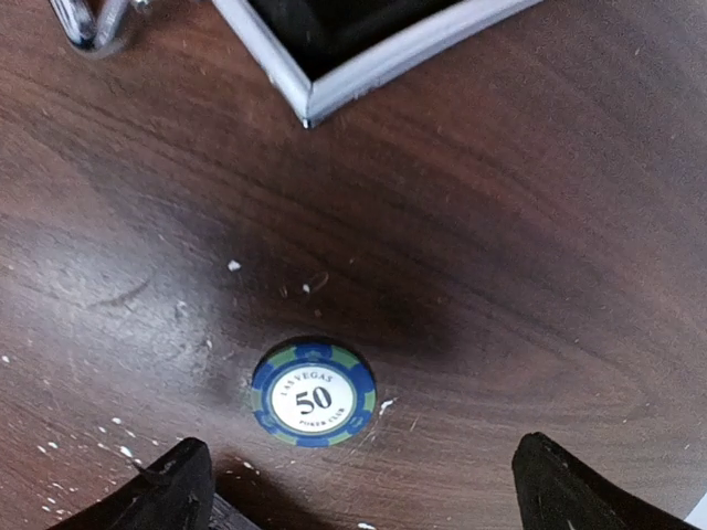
- Can you tell me how I should move the hand, sideways, vertically and forward or back, to get to the blue-green poker chip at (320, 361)?
- 0.013 m left, 0.016 m up and 0.026 m forward in the gripper frame.
